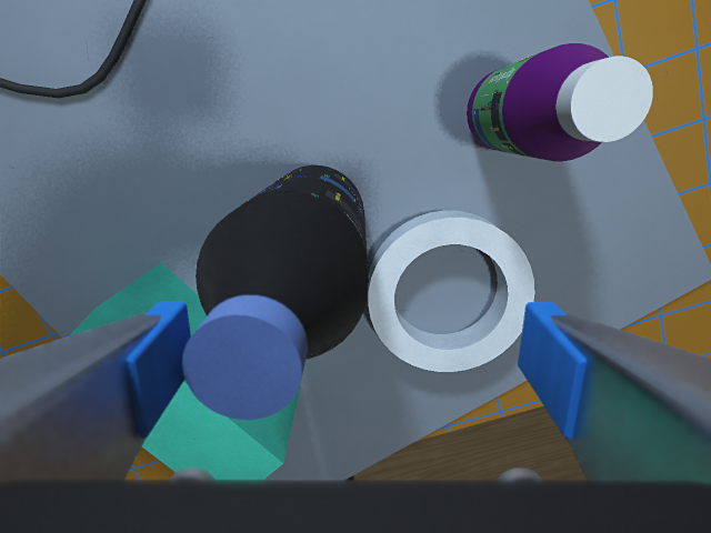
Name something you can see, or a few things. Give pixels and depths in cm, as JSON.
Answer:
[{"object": "bottle", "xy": [289, 268], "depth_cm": 13.7}]

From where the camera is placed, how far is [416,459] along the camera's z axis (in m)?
1.225

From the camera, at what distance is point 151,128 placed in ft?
0.944

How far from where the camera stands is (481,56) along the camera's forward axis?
0.273 meters

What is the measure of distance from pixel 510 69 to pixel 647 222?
0.533ft

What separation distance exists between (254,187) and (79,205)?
122 mm

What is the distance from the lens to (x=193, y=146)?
0.291m

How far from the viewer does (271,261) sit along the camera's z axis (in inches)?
5.38

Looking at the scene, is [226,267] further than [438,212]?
No

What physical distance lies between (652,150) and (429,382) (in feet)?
0.728

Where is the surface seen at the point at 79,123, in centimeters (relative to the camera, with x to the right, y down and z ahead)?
(-17.9, -9.2, 28.7)

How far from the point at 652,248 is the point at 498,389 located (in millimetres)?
149

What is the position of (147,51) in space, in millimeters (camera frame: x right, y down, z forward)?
(-129, -133, 274)

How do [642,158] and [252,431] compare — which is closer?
[252,431]

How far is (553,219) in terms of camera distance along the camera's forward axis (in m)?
0.304

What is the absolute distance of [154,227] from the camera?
30.8cm

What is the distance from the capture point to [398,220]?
30.5cm

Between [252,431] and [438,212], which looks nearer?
[252,431]
